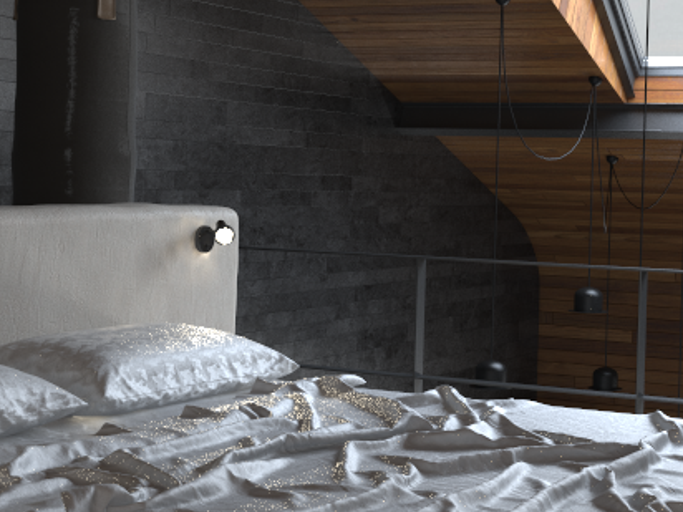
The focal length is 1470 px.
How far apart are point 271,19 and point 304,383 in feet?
12.2

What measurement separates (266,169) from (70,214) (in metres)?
3.27

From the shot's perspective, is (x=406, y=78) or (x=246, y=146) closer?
(x=246, y=146)

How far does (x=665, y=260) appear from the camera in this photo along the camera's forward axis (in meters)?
9.93

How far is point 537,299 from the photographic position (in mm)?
10495

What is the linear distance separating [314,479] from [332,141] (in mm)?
5138

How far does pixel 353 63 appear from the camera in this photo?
8064 mm

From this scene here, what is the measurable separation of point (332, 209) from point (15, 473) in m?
5.21

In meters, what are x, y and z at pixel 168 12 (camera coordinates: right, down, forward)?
(-0.77, -1.09, 6.63)

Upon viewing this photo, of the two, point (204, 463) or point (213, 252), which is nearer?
point (204, 463)

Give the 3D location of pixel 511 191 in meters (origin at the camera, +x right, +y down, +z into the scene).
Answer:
(1.12, -0.43, 9.62)

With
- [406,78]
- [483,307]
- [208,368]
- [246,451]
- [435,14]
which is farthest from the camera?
[483,307]

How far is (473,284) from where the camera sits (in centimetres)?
954

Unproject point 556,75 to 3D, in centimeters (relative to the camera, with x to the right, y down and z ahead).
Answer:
(114, -96, 772)

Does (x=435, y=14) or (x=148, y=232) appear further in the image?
(x=435, y=14)

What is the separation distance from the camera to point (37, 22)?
17.3 feet

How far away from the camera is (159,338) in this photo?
388 centimetres

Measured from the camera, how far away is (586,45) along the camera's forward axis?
732cm

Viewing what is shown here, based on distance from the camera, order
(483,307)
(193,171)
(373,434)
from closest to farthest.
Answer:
(373,434), (193,171), (483,307)

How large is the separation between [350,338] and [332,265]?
1.53 ft

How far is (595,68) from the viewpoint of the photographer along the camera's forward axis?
296 inches

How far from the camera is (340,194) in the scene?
8.02 m

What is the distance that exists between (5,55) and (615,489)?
13.2 feet
